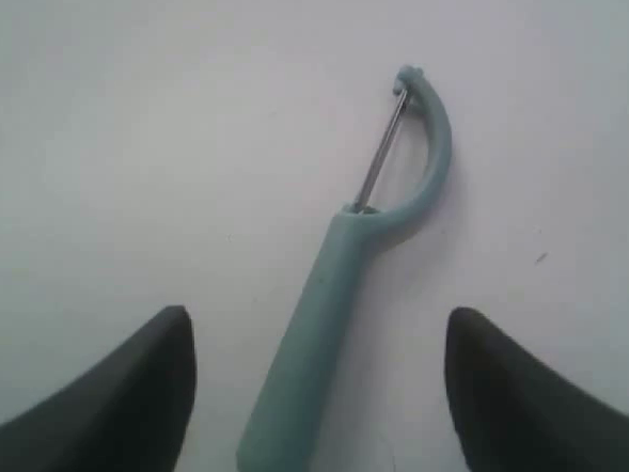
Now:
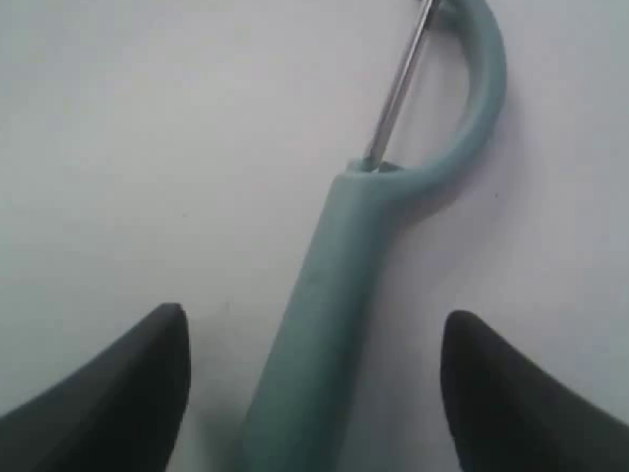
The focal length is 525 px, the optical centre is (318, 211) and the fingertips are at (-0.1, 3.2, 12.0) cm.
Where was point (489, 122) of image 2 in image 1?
[440, 182]
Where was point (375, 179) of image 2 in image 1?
[361, 219]
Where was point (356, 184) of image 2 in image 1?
[348, 221]
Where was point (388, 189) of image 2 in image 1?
[369, 226]
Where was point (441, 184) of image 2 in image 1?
[406, 223]
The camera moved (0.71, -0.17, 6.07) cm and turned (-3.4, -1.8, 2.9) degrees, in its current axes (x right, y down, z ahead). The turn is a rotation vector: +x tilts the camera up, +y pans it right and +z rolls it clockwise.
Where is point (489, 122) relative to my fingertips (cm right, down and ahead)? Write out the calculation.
Match in image 1: (440, 182)
Lens distortion: small
With the camera's turn undone = (440, 182) rotated by (3.4, 1.8, -2.9) degrees = (456, 144)
Disparity in x = 456 - 489 = -33 px
Pixels from centre = 456 - 318 = 138 px
Depth = (focal length * move right - pixels from centre * move ahead) / disparity = (525 * 0.71 - 138 * 6.07) / (-33) = (372.75 - 837.66) / (-33) = -464.91 / (-33) = 14.1 cm
Right of the camera = (x - centre x) * depth / focal length = (489 - 318) * 14.1 / 525 = 4.6 cm
Down from the camera = (y - centre y) * depth / focal length = (122 - 211) * 14.1 / 525 = -2.4 cm
From the fingertips = (right, down, depth) - fingertips = (4.6, -2.4, 14.1) - (-0.1, 3.2, 12.0) = (4.7, -5.6, 2.1) cm
Would the fingertips close on that exact spot? no
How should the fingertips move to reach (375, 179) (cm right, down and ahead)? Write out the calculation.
Match in image 1: (361, 219)
Lens distortion: small
With the camera's turn undone = (361, 219) rotated by (3.4, 1.8, -2.9) degrees = (377, 185)
Disparity in y = 185 - 179 = 6 px, too small to triangulate
Depth by eye ≈ 13.1 cm
Right of the camera = (x - centre x) * depth / focal length = (375 - 318) * 13.1 / 525 = 1.4 cm
Down from the camera = (y - centre y) * depth / focal length = (179 - 211) * 13.1 / 525 = -0.8 cm
From the fingertips = (right, down, depth) - fingertips = (1.4, -0.8, 13.1) - (-0.1, 3.2, 12.0) = (1.5, -4.0, 1.1) cm
Would the fingertips close on that exact spot? no
